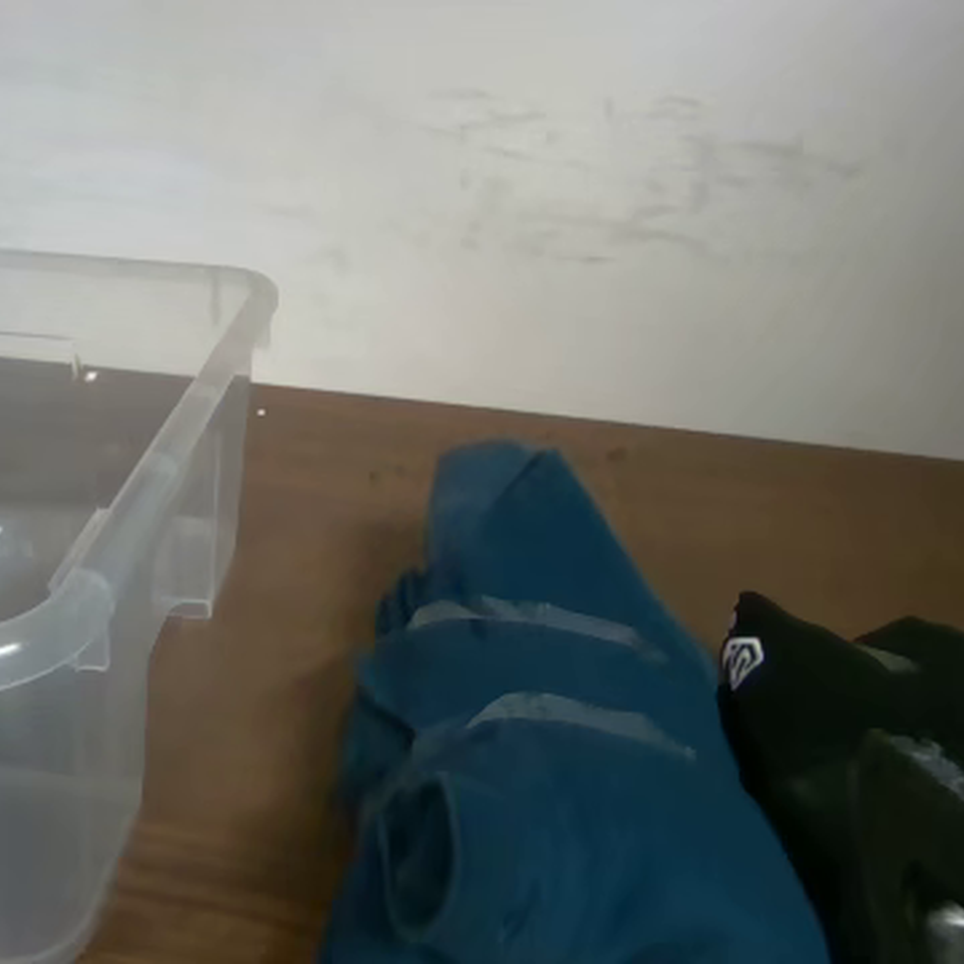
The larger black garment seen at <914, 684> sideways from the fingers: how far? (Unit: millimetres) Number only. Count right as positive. 192
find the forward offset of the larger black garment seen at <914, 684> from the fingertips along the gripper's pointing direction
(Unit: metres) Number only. 0.177
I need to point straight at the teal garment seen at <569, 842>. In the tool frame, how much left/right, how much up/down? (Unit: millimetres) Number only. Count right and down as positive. (46, 88)
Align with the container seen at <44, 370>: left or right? left
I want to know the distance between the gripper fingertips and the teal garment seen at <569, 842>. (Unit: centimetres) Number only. 12.5
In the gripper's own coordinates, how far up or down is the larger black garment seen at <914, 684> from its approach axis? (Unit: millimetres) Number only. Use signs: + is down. 121
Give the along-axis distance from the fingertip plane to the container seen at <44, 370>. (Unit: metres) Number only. 0.337
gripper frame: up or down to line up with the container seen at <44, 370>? down
